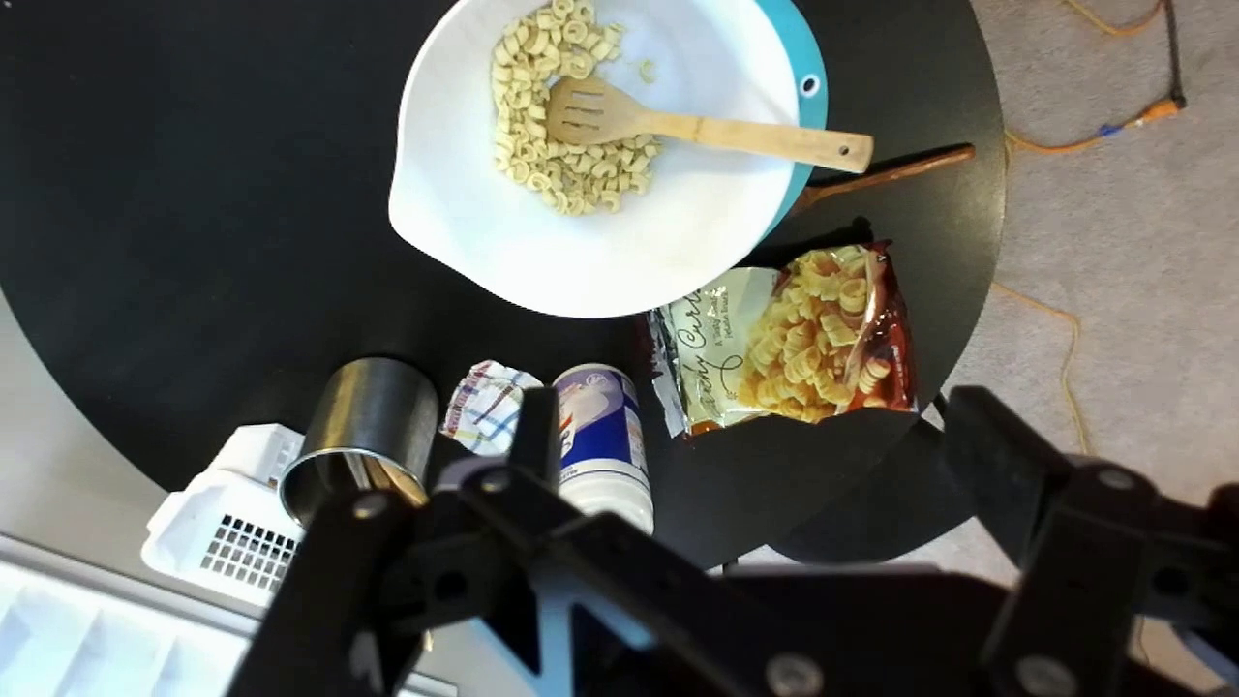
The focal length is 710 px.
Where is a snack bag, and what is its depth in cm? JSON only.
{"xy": [785, 342], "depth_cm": 76.6}
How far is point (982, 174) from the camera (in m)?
0.724
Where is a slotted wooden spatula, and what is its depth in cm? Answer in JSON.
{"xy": [595, 114], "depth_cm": 61.5}
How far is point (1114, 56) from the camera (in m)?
1.395
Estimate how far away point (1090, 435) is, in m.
2.003
